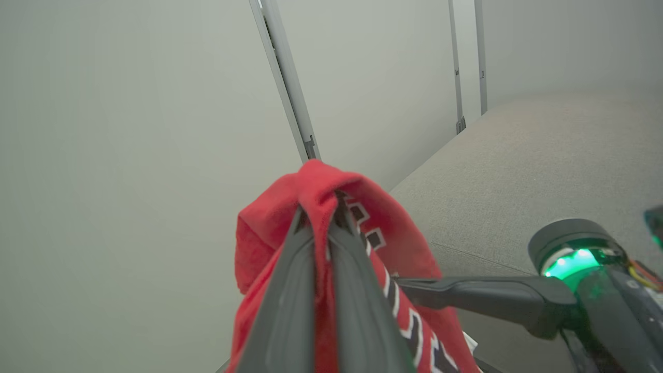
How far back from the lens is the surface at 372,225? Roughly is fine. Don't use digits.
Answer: Twelve centimetres
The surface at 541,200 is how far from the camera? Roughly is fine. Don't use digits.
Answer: Forty-three centimetres
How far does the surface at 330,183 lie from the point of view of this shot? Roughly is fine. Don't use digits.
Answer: Nine centimetres
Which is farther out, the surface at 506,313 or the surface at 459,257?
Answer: The surface at 459,257
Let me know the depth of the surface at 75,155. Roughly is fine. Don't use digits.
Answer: Forty-one centimetres
